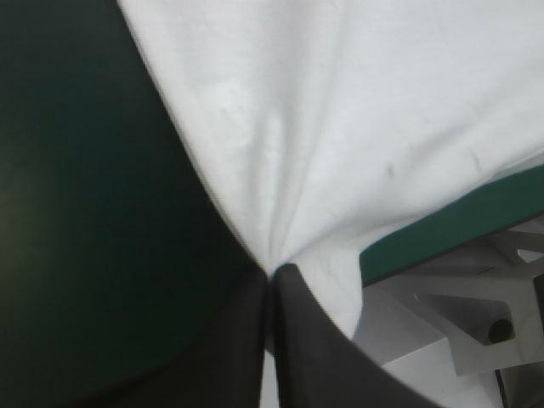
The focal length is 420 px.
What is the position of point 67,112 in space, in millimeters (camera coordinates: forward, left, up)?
(148, 70, 25)

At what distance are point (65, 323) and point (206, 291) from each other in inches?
2.11

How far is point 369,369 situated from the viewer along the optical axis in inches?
2.71

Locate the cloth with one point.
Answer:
[358,127]

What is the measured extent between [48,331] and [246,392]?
0.422 feet

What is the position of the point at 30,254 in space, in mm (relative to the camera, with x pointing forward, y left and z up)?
(154, 86, -26)

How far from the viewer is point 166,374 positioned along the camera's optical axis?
0.07 meters

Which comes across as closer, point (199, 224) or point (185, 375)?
point (185, 375)

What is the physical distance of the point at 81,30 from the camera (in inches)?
5.75

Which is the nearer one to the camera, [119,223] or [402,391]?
[402,391]

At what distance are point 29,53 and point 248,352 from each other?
0.13 m

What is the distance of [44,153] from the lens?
5.87 inches

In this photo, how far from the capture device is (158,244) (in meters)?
0.16

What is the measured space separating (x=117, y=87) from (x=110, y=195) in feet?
0.13

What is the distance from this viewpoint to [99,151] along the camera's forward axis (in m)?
0.15

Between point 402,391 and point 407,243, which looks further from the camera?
point 407,243

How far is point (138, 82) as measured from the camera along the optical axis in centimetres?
15.3

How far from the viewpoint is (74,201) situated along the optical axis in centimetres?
15.4
